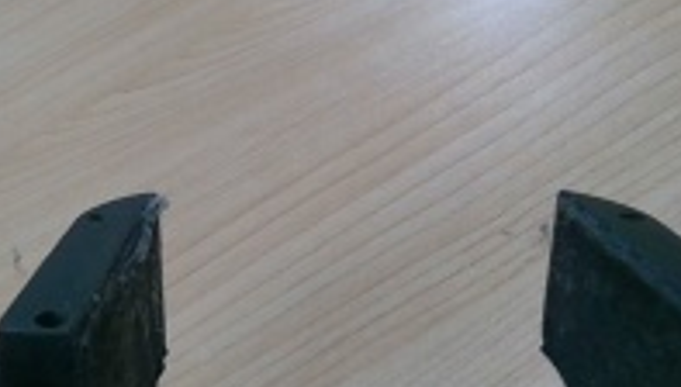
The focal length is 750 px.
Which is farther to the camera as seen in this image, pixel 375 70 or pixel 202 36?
pixel 202 36

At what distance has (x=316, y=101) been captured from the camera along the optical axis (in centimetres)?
28.4

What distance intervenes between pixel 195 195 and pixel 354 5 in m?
0.110

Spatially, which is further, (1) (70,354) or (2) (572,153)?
(2) (572,153)

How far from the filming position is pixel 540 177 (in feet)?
0.773

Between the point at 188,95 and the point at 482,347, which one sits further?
the point at 188,95

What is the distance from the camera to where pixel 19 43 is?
37.2 cm

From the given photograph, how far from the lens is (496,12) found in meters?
0.292

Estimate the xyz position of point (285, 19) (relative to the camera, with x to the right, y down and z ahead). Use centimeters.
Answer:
(-2.4, -7.5, 32.5)

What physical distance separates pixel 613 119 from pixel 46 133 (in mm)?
226

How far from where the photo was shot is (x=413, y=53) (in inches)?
11.35

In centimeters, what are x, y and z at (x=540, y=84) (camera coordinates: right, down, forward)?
(6.7, -3.7, 26.1)

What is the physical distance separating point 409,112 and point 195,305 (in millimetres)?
101

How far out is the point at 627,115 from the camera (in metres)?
0.243

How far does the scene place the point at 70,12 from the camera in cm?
37.9

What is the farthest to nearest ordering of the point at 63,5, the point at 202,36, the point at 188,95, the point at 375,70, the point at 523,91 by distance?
the point at 63,5, the point at 202,36, the point at 188,95, the point at 375,70, the point at 523,91

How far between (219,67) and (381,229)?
0.118 meters

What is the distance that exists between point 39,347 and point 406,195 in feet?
0.601

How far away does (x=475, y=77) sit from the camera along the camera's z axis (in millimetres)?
272

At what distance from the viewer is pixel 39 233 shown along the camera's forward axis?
27.6 centimetres

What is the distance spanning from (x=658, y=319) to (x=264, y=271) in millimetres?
169

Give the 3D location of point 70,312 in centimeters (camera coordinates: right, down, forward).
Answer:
(-2.7, 1.2, 7.2)

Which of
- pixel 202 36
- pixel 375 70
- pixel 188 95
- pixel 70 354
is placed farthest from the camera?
pixel 202 36
